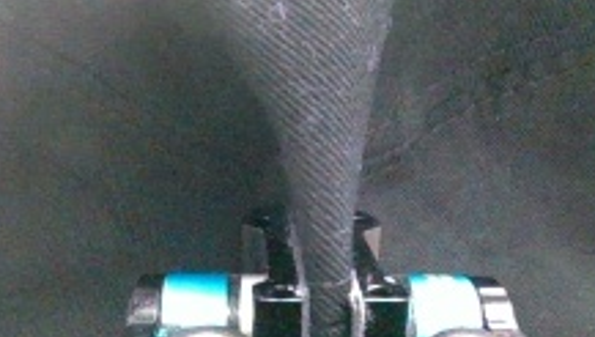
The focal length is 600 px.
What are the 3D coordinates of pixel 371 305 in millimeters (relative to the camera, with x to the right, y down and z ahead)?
(10, 19, 84)

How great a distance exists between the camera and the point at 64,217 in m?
0.148

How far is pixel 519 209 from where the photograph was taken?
7.26 inches

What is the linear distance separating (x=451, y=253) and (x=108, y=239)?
9.8 cm

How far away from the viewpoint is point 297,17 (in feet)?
0.276

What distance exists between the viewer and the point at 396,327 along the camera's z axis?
8.4cm

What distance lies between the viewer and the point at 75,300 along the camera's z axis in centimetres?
14.9

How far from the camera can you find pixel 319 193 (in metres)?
0.088

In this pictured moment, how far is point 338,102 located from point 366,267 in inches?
0.98

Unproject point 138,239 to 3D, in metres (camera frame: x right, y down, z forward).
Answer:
(-0.042, 0.019, 0.151)

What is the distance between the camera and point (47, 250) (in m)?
0.148

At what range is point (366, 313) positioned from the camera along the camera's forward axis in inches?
3.30

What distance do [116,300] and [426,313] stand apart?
93 millimetres

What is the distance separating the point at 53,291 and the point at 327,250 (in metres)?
0.093

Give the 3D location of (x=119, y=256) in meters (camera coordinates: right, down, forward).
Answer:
(-0.047, 0.023, 0.151)

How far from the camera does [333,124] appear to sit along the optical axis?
0.287ft
